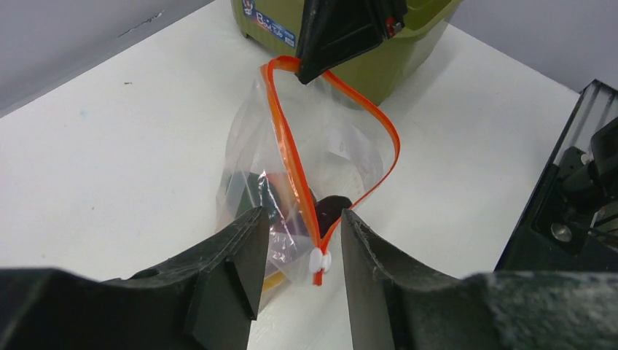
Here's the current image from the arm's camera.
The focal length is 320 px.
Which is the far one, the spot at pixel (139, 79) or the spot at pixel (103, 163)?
spot at pixel (139, 79)
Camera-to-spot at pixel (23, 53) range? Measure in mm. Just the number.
488
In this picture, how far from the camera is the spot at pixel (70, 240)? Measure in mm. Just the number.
400
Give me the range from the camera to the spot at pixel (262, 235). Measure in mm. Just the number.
145
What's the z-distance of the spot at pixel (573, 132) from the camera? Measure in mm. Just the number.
573
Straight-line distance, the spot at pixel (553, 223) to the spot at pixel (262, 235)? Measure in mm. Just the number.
512
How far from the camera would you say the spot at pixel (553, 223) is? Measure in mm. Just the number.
476
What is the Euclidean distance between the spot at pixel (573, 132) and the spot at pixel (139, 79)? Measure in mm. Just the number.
778
